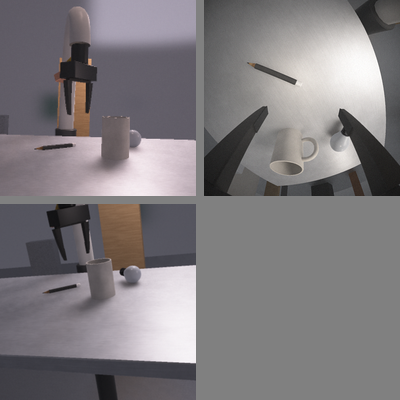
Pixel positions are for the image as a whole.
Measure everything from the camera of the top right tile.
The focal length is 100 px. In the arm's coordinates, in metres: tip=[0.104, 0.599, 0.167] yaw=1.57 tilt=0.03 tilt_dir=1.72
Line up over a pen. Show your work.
Pen: at (276, 74)
Where the gripper would land: (302, 87)
Error right in the picture ≈ -0.049 m
Error up in the picture ≈ 0.028 m
Picture right, in the arm's axes = (cos(yaw), sin(yaw)) = (cos(1.57), sin(1.57)) = (0.001, 1.000)
Picture up, in the arm's axes = (-sin(yaw), cos(yaw)) = (-1.000, 0.001)
Move = error right · picture right + error up · picture up = -0.049 · (0.001, 1.000) + 0.028 · (-1.000, 0.001) = (-0.028, -0.049) m
New position = tip + move = (0.104, 0.599) + (-0.028, -0.049) = (0.076, 0.550) m
Length of the move = √((-0.028)² + (-0.049)²) = 0.056 m
Lined up before the move (within 0.02 m)? 0.056 ≥ 0.02, so no
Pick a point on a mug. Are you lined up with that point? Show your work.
Mug: at (290, 152)
Where the gripper would land: (302, 87)
Error right in the picture ≈ -0.020 m
Error up in the picture ≈ -0.103 m
Picture right, in the arm's axes = (cos(yaw), sin(yaw)) = (cos(1.57), sin(1.57)) = (0.001, 1.000)
Picture up, in the arm's axes = (-sin(yaw), cos(yaw)) = (-1.000, 0.001)
Move = error right · picture right + error up · picture up = -0.020 · (0.001, 1.000) + (-0.103) · (-1.000, 0.001) = (0.103, -0.020) m
New position = tip + move = (0.104, 0.599) + (0.103, -0.020) = (0.207, 0.579) m
Length of the move = √(0.103² + (-0.020)²) = 0.105 m
Lined up (within 0.02 m)? 0.105 ≥ 0.02, so no
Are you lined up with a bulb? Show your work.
Bulb: at (340, 141)
Where the gripper would land: (302, 87)
Error right in the picture ≈ 0.089 m
Error up in the picture ≈ -0.112 m
Picture right, in the arm's axes = (cos(yaw), sin(yaw)) = (cos(1.57), sin(1.57)) = (0.001, 1.000)
Picture up, in the arm's axes = (-sin(yaw), cos(yaw)) = (-1.000, 0.001)
Move = error right · picture right + error up · picture up = 0.089 · (0.001, 1.000) + (-0.112) · (-1.000, 0.001) = (0.112, 0.089) m
New position = tip + move = (0.104, 0.599) + (0.112, 0.089) = (0.216, 0.688) m
Length of the move = √(0.112² + 0.089²) = 0.143 m
Lined up (within 0.02 m)? 0.143 ≥ 0.02, so no
